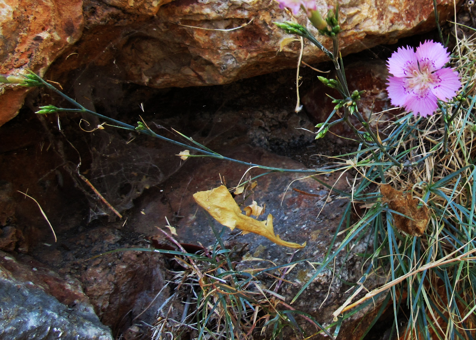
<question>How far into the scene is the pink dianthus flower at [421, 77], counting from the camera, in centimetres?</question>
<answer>~17.4 centimetres</answer>
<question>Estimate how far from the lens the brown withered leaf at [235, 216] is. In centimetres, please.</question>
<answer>~20.6 centimetres</answer>
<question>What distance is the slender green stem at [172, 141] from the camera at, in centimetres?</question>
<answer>~18.7 centimetres</answer>
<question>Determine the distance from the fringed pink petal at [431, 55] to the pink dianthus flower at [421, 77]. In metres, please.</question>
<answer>~0.010 metres</answer>
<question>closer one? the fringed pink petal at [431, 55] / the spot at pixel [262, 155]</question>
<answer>the fringed pink petal at [431, 55]</answer>
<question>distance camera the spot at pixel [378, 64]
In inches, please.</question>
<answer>~11.0 inches</answer>
